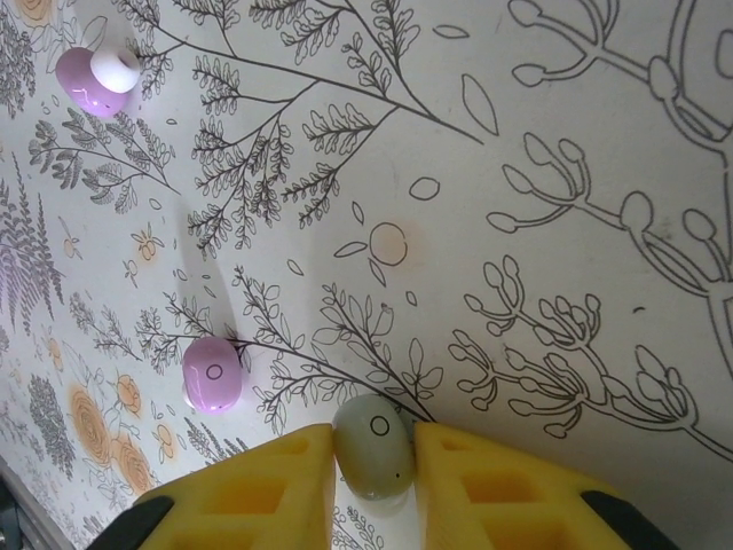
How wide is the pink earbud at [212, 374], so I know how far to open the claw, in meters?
0.015 meters.

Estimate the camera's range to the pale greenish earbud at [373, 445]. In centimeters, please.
9.0 centimeters.

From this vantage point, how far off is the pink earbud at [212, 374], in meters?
0.118 meters.

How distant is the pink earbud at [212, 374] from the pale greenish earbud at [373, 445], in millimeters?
52 millimeters.

